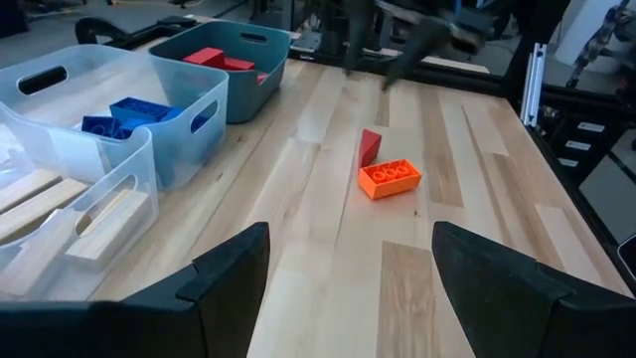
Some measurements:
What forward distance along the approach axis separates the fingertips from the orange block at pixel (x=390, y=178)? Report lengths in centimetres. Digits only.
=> 23.8
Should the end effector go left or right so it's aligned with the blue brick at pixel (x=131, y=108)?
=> left
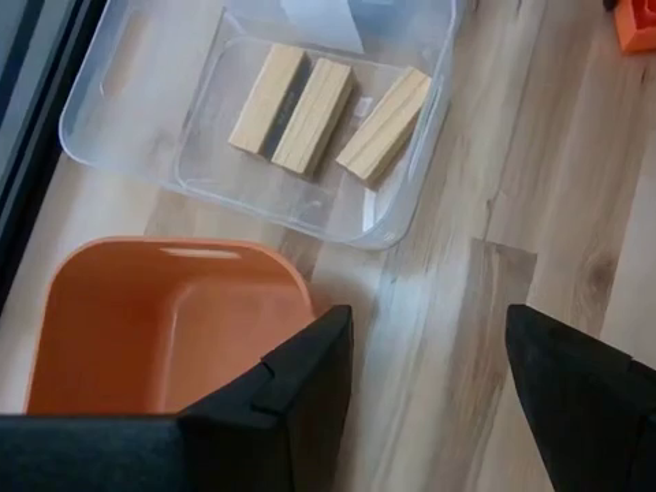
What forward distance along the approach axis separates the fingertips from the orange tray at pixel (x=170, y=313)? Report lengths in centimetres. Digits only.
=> 16.4
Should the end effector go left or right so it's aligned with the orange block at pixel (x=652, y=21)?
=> right
